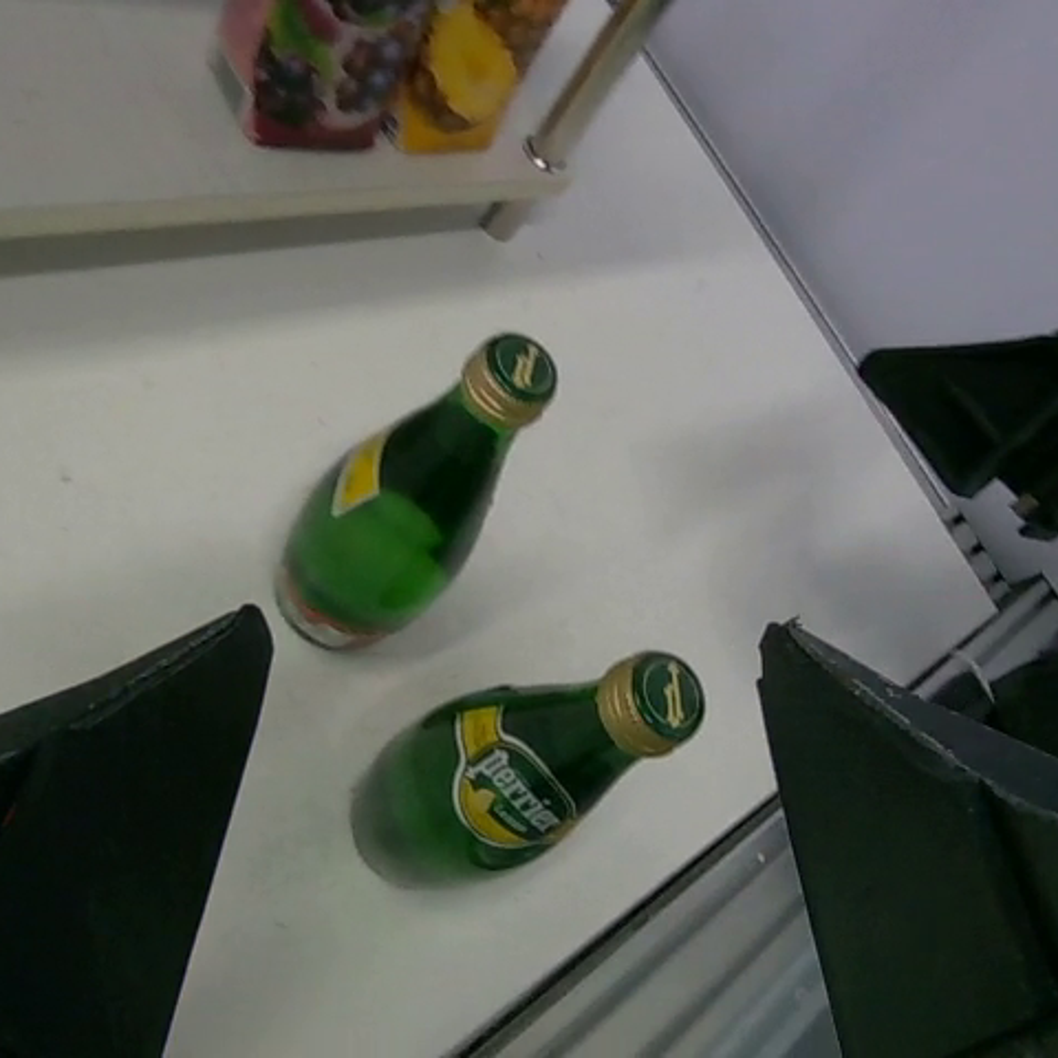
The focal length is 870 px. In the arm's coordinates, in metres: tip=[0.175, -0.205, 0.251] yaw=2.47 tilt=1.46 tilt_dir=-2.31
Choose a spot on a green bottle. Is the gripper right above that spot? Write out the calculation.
Green bottle: pixel (389, 523)
Spot straight below the gripper: (203, 864)
Error right in the picture ≈ 0.019 m
Error up in the picture ≈ 0.100 m
Picture right, in the arm's axes = (cos(yaw), sin(yaw)) = (cos(2.47), sin(2.47)) = (-0.783, 0.622)
Picture up, in the arm's axes = (-sin(yaw), cos(yaw)) = (-0.622, -0.783)
Move = error right × picture right + error up × picture up = 0.019 × (-0.783, 0.622) + 0.100 × (-0.622, -0.783) = (-0.077, -0.066) m
New position = tip + move = (0.175, -0.205) + (-0.077, -0.066) = (0.098, -0.271) m
Length of the move = √((-0.077)² + (-0.066)²) = 0.101 m
Lined up (within 0.02 m)? 0.101 ≥ 0.02, so no
